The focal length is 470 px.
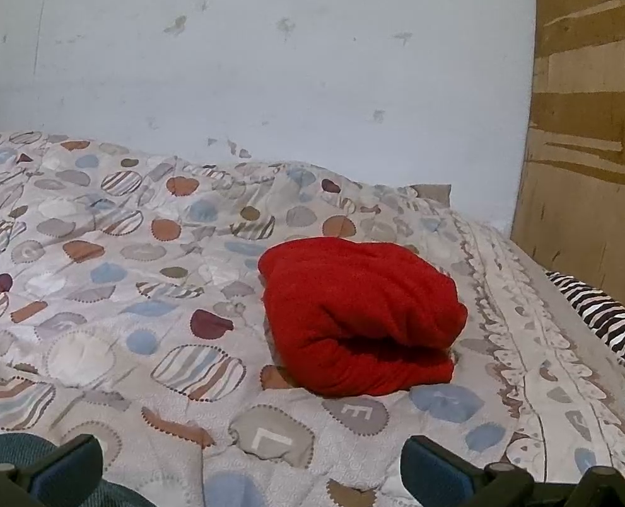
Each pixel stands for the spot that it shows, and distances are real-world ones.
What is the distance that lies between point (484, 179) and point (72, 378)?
5.653ft

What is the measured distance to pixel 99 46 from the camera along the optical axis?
1.60 meters

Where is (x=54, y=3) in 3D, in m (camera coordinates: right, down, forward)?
(-1.006, -1.098, 1.531)

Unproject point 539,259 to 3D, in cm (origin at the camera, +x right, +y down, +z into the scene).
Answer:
(82.8, -0.6, 156.5)

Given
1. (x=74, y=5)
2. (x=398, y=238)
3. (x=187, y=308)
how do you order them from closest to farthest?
(x=187, y=308)
(x=398, y=238)
(x=74, y=5)

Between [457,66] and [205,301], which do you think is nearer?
[205,301]

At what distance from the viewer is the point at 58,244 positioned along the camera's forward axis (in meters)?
0.61

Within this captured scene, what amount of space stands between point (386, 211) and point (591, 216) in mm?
789

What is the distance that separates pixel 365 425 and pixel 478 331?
0.28 metres

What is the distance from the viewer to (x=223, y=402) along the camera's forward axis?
36.4cm

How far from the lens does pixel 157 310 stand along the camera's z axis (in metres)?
0.47

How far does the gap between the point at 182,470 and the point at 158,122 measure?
162.9 centimetres

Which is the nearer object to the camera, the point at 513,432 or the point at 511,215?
the point at 513,432

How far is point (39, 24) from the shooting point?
5.077ft

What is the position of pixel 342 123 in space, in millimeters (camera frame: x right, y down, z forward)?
(119, -493, 1718)

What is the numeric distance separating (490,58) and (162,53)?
1.27 meters

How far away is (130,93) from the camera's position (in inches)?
65.19

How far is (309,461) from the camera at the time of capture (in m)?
0.32

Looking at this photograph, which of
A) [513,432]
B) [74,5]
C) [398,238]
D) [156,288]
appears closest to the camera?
[513,432]

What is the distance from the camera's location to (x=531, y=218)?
1644 mm

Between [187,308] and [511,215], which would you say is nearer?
[187,308]

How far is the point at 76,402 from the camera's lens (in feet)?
1.08

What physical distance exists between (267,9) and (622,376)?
163.6cm
